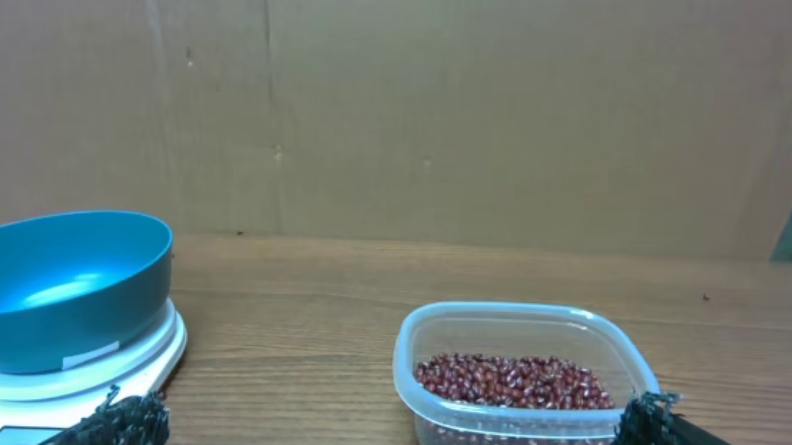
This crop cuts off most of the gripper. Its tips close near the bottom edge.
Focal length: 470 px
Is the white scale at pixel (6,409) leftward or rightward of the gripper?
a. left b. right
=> a
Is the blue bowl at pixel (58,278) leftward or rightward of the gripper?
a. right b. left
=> b
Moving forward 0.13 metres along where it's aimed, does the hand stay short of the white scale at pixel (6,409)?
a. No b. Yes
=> b
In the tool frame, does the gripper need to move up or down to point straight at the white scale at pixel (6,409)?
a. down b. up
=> a
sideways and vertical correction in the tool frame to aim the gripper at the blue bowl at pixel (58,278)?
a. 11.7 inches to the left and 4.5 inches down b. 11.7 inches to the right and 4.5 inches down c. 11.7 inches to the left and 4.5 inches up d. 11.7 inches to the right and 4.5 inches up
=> a
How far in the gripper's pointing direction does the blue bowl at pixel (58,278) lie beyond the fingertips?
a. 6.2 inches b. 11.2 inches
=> b
